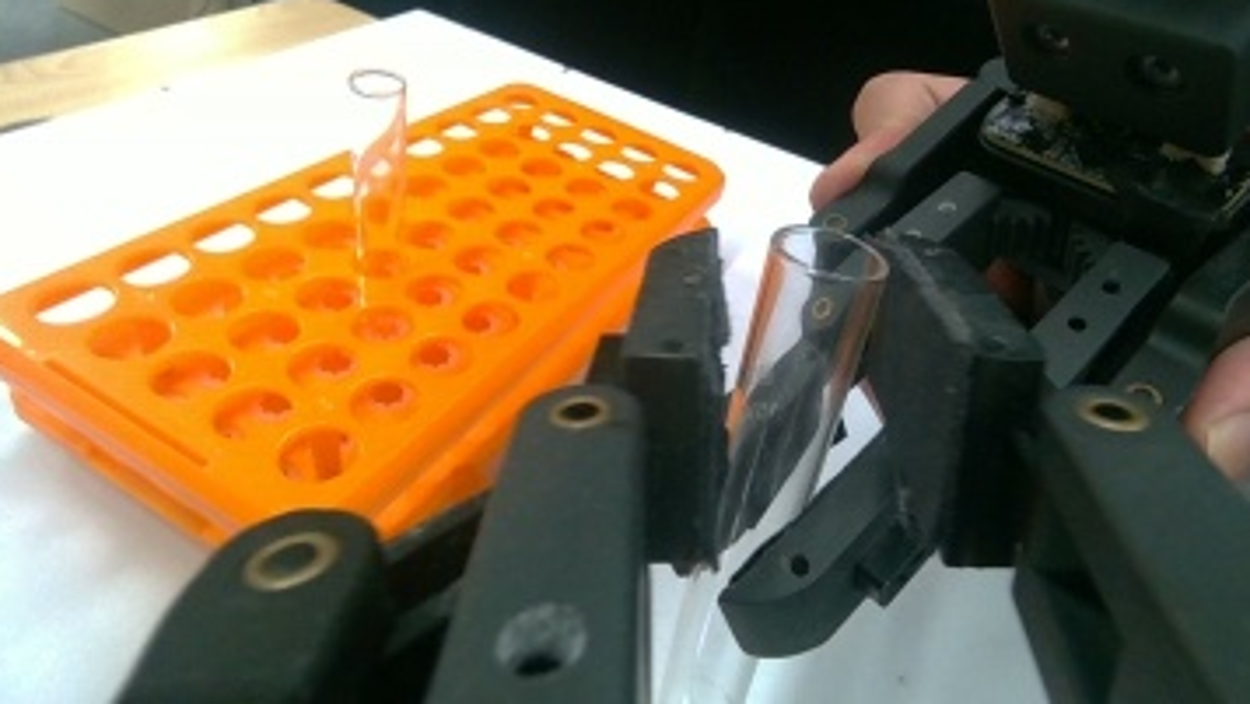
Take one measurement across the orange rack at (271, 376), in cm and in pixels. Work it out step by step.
Actual size ≈ 22.8 cm
Opposite edges: (87, 461), (711, 201)
Size in pixels = sqrt((711 - 87)^2 + (461 - 201)^2) = 676 px
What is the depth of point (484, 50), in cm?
51.1
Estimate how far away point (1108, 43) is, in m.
0.116
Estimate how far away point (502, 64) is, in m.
0.501
